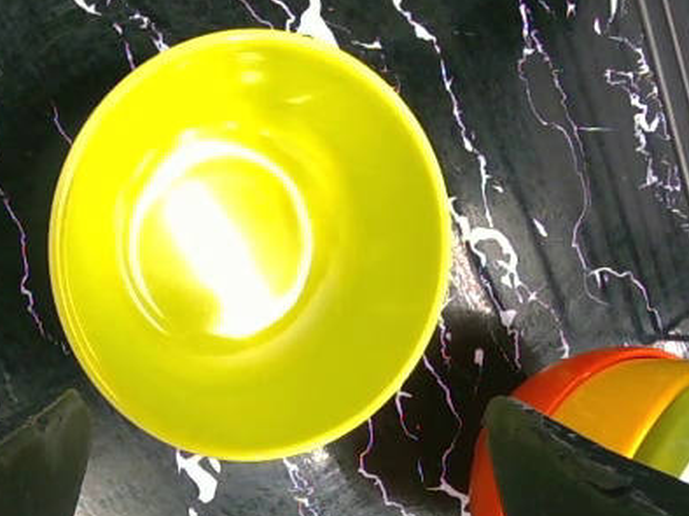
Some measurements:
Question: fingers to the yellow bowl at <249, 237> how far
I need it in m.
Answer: approx. 0.088 m

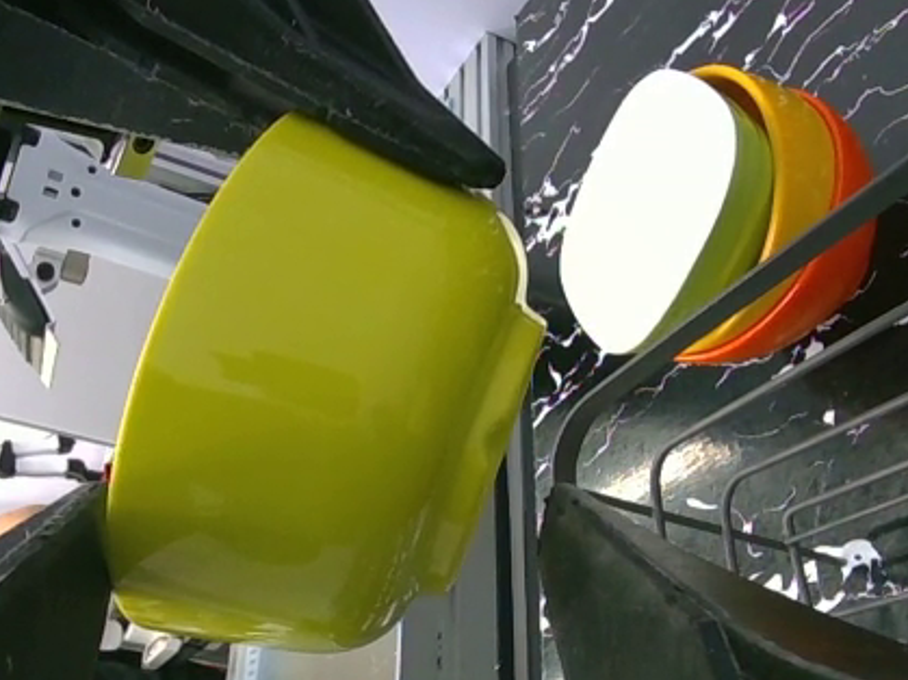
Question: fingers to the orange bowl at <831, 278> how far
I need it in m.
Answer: approx. 0.237 m

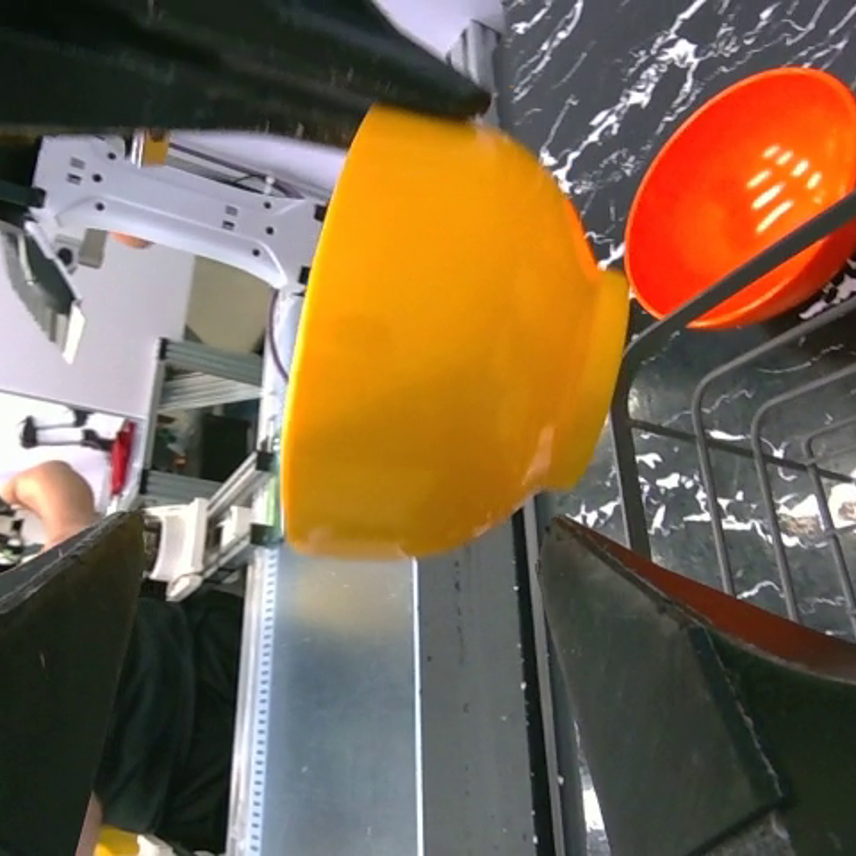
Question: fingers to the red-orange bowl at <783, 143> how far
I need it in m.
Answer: approx. 0.294 m

